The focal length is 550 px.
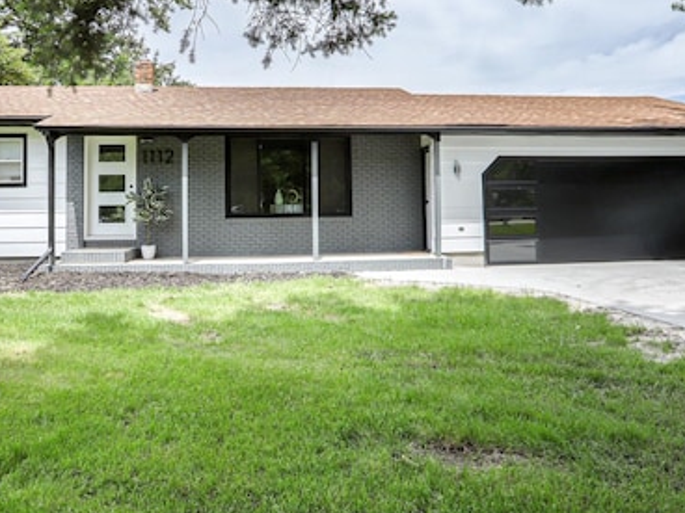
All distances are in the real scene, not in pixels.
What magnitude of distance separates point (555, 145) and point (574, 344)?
284 inches

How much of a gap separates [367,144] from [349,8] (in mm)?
7785

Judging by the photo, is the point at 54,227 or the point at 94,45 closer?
the point at 94,45

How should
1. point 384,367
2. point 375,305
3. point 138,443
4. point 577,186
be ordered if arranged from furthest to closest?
point 577,186 → point 375,305 → point 384,367 → point 138,443

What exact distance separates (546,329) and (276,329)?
98.6 inches

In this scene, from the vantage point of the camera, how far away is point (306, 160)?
11.1 metres

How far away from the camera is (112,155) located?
421 inches

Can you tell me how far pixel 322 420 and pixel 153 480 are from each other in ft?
3.20

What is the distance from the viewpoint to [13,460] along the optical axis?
8.16ft

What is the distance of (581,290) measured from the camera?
8.00 meters

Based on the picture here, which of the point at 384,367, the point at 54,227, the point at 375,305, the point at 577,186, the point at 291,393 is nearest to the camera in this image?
the point at 291,393

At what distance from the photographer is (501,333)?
5218 millimetres

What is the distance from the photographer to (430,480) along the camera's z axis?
2480 mm

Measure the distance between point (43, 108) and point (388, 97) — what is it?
25.4 ft

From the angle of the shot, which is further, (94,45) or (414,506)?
(94,45)

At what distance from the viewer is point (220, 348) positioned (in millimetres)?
4573

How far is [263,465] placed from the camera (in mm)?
2537

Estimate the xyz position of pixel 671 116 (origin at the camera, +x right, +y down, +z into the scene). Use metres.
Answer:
(6.77, -2.98, 12.12)

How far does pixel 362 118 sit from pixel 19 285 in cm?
690

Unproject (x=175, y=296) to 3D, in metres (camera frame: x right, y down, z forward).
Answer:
(-2.19, 0.52, 6.99)

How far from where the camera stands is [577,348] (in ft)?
15.6

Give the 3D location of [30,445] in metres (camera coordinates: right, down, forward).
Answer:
(-1.53, 0.92, 2.59)

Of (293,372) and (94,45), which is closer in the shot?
(94,45)
